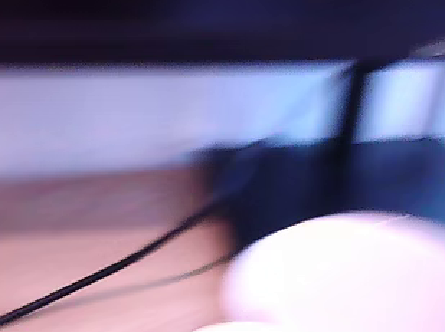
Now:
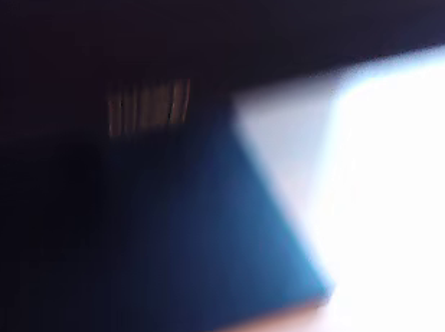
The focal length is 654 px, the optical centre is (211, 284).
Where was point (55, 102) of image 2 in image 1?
[255, 33]
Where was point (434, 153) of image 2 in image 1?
out of view
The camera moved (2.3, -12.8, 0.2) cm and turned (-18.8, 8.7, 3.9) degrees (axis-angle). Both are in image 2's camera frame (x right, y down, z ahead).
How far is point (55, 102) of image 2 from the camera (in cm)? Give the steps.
In image 1: (255, 33)
Lens distortion: small
With the camera's turn undone = (255, 33) rotated by (18.8, -8.7, -3.9) degrees = (124, -262)
Disparity in y = -262 - 102 = -364 px
Pixels from centre = -262 - 284 = -546 px
Depth = (focal length · move down - pixels from centre · move ahead) / disparity = (654 · (-12.8) - (-546) · 0.2) / (-364) = (-8371.2 - (-109.2)) / (-364) = -8262 / (-364) = 22.7 cm
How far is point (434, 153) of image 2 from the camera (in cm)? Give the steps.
In image 1: out of view, so can't triangulate
Estimated depth ≈ 42.6 cm
